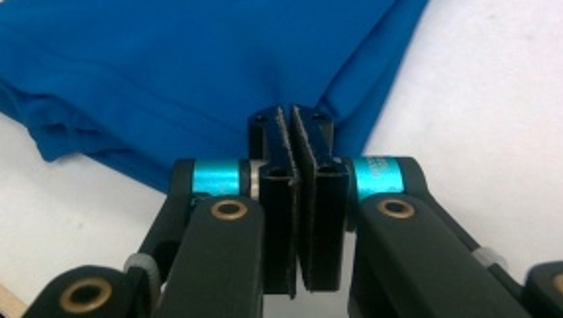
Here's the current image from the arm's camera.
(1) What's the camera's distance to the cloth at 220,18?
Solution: ~15.6 centimetres
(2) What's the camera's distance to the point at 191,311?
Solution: ~5.1 centimetres
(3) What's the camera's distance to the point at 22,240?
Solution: ~13.7 centimetres
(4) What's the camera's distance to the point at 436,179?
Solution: ~11.7 centimetres
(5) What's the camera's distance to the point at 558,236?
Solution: ~10.4 centimetres
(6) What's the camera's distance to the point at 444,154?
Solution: ~12.0 centimetres
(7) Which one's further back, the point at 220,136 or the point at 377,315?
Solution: The point at 220,136
